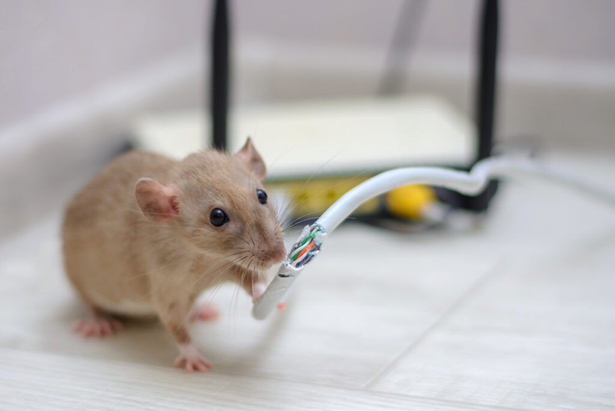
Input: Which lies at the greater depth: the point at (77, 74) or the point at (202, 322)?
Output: the point at (77, 74)
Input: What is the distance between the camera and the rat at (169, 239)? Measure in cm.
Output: 32.5 cm
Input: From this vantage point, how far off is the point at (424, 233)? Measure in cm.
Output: 44.2 cm
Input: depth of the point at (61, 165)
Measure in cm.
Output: 47.0 cm
